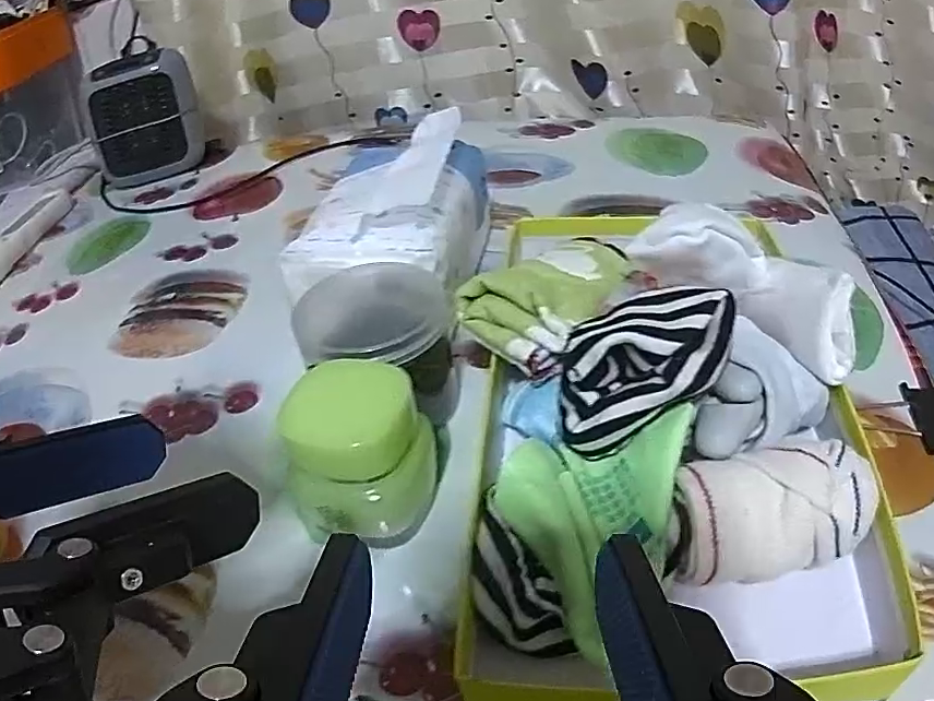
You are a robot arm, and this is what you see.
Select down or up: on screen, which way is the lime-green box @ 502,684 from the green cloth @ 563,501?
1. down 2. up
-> 1
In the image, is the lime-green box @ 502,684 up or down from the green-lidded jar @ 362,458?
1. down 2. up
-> 1
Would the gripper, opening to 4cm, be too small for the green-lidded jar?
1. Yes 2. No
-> 1
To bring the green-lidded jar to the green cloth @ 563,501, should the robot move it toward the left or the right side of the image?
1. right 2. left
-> 1
